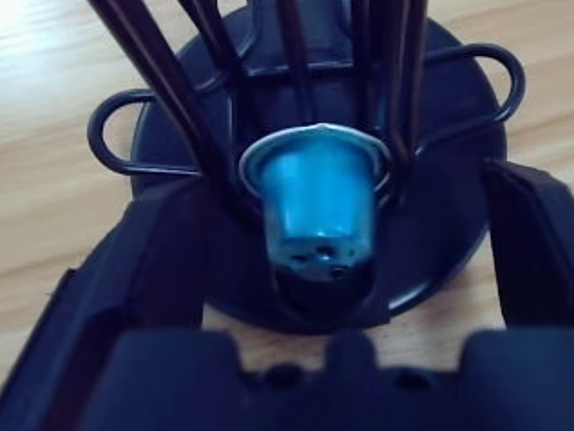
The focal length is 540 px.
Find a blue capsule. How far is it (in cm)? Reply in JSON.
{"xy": [319, 207], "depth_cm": 11.7}
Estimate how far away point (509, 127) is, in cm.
16.7
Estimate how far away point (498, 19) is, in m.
0.180
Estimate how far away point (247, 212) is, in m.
0.140
